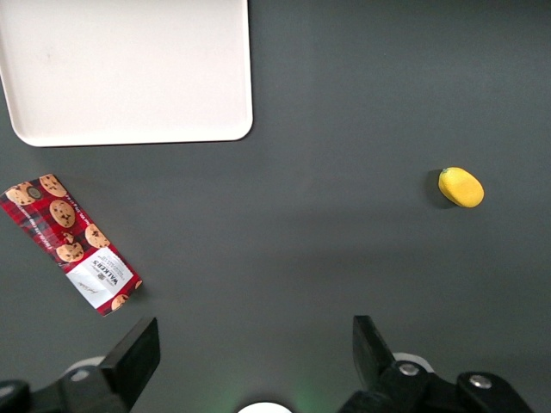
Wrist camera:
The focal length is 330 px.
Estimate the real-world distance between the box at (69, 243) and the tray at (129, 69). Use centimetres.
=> 27.6 cm.
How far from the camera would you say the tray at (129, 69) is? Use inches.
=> 19.5 in.
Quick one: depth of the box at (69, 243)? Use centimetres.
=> 49.8 cm.
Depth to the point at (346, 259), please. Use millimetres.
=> 587 mm.
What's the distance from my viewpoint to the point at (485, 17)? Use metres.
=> 0.501 m.
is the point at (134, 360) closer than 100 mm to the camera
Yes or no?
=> No.
